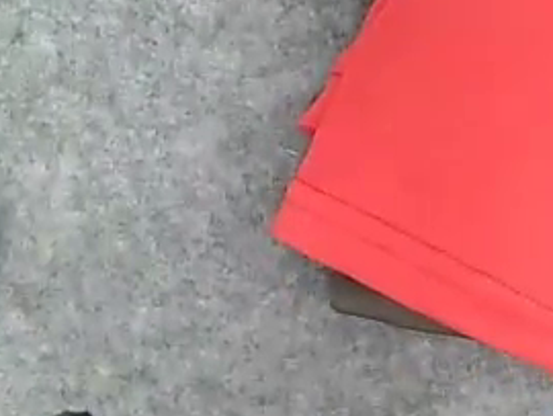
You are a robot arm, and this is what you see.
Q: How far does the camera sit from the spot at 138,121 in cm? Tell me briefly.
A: Depth: 28.4 cm.
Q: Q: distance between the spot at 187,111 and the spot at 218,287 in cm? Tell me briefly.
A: I get 5.5 cm.
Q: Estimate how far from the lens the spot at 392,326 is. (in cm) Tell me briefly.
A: The camera is 29.6 cm from the spot at 392,326.
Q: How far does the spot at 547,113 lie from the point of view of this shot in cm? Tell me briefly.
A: 26.8 cm from the camera.
